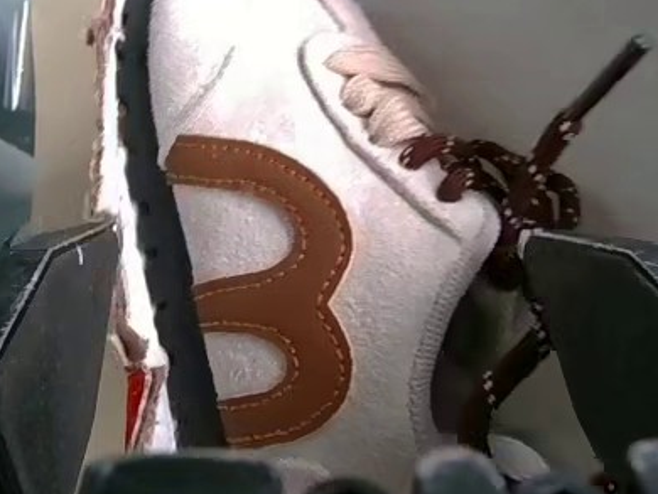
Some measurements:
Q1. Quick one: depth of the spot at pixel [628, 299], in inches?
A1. Around 3.1 inches

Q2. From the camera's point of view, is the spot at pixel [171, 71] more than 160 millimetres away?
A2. No

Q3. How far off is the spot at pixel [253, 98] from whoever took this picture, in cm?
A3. Around 12.0 centimetres

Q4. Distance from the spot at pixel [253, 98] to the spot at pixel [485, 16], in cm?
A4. Around 8.4 centimetres

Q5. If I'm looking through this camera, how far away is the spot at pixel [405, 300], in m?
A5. Around 0.106 metres

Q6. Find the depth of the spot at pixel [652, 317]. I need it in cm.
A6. Around 7.6 centimetres

